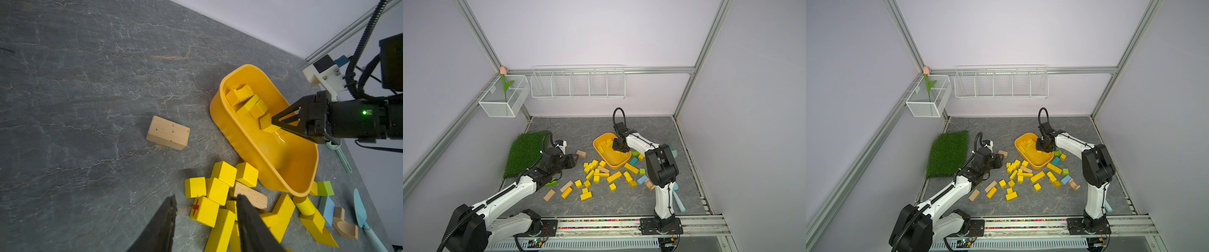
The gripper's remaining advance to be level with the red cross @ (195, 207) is 7.0 centimetres.
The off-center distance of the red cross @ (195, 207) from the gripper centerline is 1.1 centimetres to the left.
